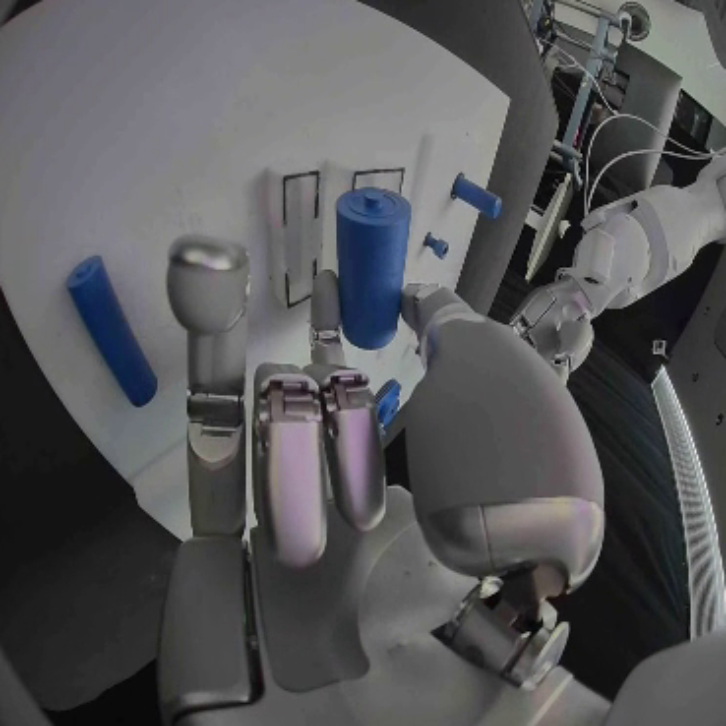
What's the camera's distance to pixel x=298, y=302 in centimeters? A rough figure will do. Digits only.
14
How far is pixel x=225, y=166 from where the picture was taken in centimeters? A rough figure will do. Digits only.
8
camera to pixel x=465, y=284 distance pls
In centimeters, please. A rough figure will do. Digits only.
40
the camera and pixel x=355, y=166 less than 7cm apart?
no
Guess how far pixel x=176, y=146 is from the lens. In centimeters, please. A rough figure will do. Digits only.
7
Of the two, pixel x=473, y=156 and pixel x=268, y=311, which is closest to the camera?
pixel x=268, y=311
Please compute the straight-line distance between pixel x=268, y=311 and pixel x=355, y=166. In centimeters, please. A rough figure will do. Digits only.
8
